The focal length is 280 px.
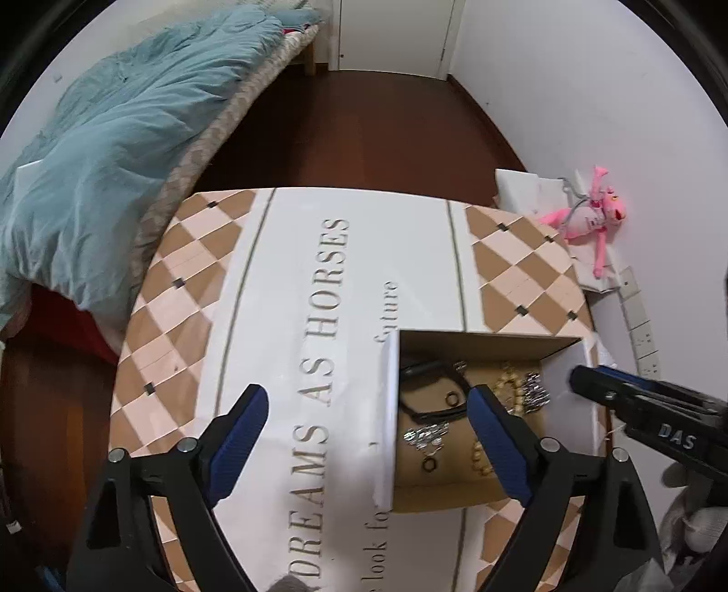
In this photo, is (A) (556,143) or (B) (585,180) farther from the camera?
(A) (556,143)

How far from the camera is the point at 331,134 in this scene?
3.672 ft

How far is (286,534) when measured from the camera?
0.569 ft

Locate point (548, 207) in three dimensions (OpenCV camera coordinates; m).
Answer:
(0.603, -0.335, 0.733)

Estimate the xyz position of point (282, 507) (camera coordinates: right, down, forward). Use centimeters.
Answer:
(-7.1, 16.6, 18.5)

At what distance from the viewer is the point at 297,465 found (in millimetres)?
203

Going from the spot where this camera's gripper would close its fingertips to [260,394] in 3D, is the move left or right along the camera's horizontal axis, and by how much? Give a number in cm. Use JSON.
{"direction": "left", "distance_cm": 4.2}

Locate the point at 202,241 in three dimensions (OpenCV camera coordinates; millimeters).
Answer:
(-196, -82, 287)

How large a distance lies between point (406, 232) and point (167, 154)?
39.5 centimetres

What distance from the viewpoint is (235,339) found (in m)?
0.24

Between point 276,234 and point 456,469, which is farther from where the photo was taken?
point 276,234

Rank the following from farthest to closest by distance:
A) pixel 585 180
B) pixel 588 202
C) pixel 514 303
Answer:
1. pixel 585 180
2. pixel 588 202
3. pixel 514 303

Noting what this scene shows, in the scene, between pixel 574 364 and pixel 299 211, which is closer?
pixel 574 364

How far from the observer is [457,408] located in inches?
8.46

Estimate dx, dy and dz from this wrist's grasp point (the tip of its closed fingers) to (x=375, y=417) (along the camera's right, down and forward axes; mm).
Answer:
(8, 57, 95)

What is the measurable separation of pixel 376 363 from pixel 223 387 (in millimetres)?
143

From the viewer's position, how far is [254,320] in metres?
0.25

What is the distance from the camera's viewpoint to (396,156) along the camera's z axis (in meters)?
1.07

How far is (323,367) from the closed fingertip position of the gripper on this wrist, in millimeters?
117

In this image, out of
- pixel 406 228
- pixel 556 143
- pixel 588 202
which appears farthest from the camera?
pixel 556 143

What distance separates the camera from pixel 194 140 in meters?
0.38

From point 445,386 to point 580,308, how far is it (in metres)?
0.23

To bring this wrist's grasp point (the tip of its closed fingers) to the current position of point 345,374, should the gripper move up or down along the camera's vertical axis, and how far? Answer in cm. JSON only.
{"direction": "down", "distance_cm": 2.2}

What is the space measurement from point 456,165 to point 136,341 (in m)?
1.29

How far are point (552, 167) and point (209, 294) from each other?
1206mm

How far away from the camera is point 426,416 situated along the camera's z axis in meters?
0.21

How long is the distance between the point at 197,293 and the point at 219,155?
3.732ft
